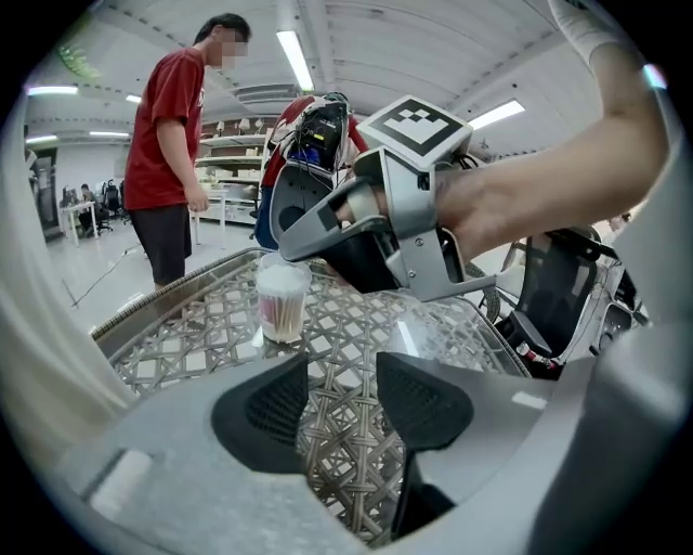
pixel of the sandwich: Sandwich not found
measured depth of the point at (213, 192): 1.48 m
